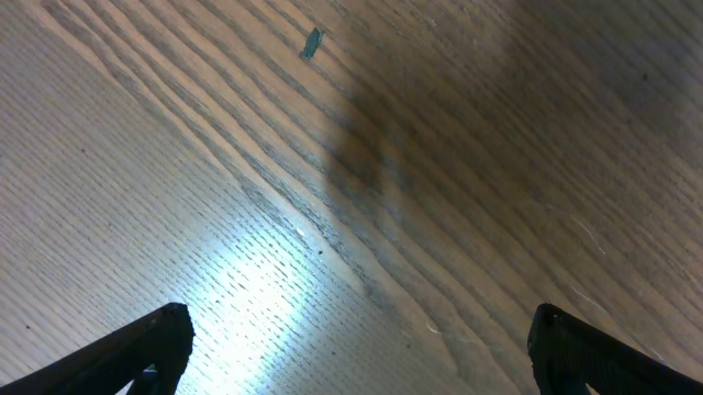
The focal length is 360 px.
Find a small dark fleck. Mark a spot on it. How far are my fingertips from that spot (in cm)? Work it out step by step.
Where the fingertips would meet: pixel (350, 324), depth ≈ 9.5 cm
Small dark fleck: pixel (315, 36), depth ≈ 16.4 cm
Ahead = object depth - fingertip depth = 16.4 - 9.5 = 6.9 cm
Right of the fingertips ≈ -1.7 cm
Down from the fingertips ≈ -10.8 cm
Distance = sqrt(ahead^2 + right^2 + down^2) = sqrt(6.9^2 + (-1.7)^2 + (-10.8)^2) = 12.9 cm
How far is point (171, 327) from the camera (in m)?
0.089
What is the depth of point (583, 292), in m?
0.174
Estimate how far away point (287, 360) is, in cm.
18.6
